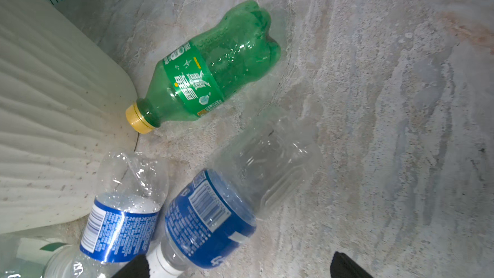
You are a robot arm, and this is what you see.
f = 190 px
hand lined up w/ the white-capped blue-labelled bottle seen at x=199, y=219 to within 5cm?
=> yes
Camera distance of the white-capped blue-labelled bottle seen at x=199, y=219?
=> 13cm
